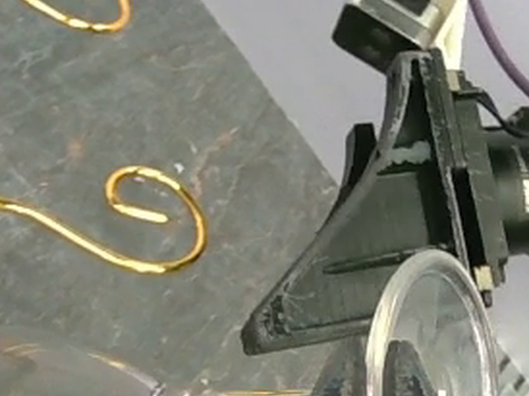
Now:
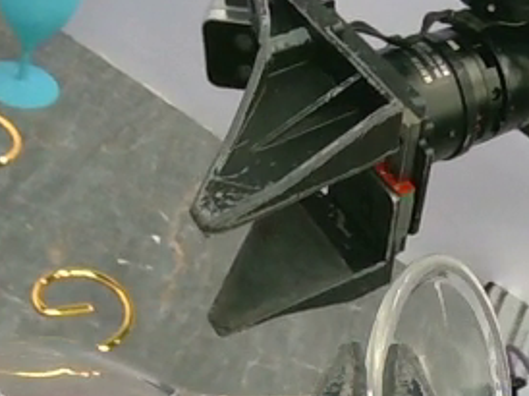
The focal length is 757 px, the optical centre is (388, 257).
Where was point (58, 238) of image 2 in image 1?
[82, 132]
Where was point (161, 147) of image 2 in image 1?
[209, 78]
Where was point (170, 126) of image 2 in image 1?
[224, 61]
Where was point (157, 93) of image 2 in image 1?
[220, 24]
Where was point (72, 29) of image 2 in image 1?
out of view
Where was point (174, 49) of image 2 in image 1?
out of view
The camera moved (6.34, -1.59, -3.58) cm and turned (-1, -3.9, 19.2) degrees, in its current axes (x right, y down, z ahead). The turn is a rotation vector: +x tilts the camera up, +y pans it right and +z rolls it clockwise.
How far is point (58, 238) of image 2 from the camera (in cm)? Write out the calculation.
Match in image 1: (82, 132)
Lens distortion: small
Corrected for the turn = (82, 132) rotated by (1, 3.9, -19.2) degrees = (114, 219)
Parallax in x = 114 - 58 = 56 px
Pixels from centre = 114 - 388 = -274 px
Depth = (focal length * move right - pixels from centre * move ahead) / parallax = (757 * 6.34 - (-274) * (-3.58)) / 56 = (4799.38 - 980.92) / 56 = 3818.46 / 56 = 68.2 cm
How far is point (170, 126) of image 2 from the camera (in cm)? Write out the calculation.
Match in image 1: (224, 61)
Lens distortion: small
Corrected for the turn = (224, 61) rotated by (1, 3.9, -19.2) degrees = (219, 106)
Parallax in x = 219 - 170 = 49 px
Pixels from centre = 219 - 388 = -169 px
Depth = (focal length * move right - pixels from centre * move ahead) / parallax = (757 * 6.34 - (-169) * (-3.58)) / 49 = (4799.38 - 605.02) / 49 = 4194.36 / 49 = 85.6 cm
